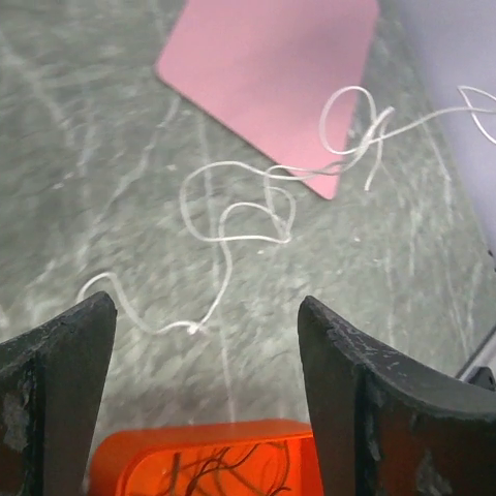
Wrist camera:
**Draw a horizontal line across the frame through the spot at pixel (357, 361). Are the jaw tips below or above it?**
Above.

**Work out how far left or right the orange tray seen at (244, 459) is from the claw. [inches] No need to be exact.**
Right 1in.

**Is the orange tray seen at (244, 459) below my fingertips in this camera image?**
Yes.

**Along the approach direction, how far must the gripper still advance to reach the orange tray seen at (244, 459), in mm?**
13mm.

